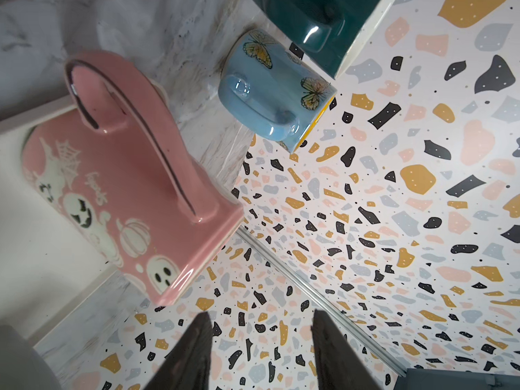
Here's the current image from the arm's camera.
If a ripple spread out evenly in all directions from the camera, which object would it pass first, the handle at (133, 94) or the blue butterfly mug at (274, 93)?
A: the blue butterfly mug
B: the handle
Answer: B
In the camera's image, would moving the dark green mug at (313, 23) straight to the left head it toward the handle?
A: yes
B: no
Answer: A
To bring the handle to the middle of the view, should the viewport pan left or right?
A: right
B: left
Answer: B
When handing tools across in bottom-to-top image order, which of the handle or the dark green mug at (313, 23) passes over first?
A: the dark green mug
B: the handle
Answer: B
